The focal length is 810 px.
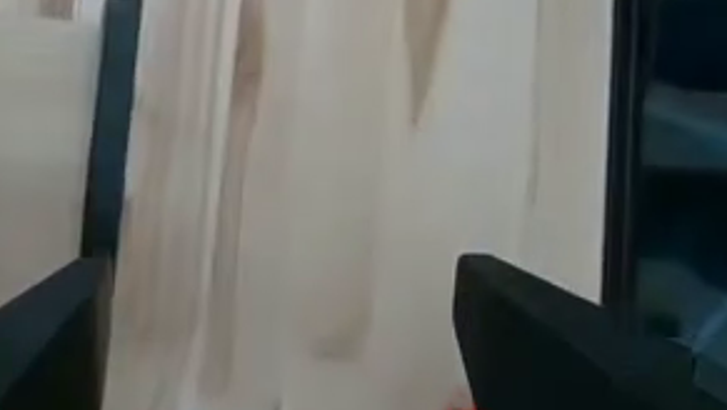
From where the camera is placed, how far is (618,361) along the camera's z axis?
0.262ft

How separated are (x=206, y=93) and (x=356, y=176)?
0.094m

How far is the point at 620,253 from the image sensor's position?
506 millimetres

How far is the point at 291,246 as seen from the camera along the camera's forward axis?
43.5 cm

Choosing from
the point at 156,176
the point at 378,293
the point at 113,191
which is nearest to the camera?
the point at 113,191

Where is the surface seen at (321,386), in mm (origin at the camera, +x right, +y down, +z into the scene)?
(-24, 96, 438)

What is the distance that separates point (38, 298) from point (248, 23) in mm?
363

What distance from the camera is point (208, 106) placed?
0.421 metres

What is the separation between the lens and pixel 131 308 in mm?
403

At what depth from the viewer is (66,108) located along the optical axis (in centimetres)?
25.4

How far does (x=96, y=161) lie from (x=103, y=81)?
2.4 centimetres

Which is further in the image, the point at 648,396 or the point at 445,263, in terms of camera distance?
the point at 445,263

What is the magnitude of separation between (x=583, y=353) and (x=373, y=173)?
1.225 feet

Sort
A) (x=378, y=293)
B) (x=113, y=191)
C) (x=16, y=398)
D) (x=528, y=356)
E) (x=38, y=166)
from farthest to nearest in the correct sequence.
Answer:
(x=378, y=293) → (x=38, y=166) → (x=113, y=191) → (x=528, y=356) → (x=16, y=398)

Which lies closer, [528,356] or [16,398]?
[16,398]

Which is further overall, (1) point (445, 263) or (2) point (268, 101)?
(1) point (445, 263)

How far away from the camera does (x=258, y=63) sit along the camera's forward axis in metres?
0.433

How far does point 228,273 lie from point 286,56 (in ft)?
0.399

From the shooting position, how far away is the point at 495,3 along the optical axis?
487 mm

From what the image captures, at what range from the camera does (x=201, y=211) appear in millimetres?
418

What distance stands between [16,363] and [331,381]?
0.379 meters

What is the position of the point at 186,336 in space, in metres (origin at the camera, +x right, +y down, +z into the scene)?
(-0.092, 0.068, 0.413)

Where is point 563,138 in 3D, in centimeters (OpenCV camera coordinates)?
(11.3, -3.9, 49.8)
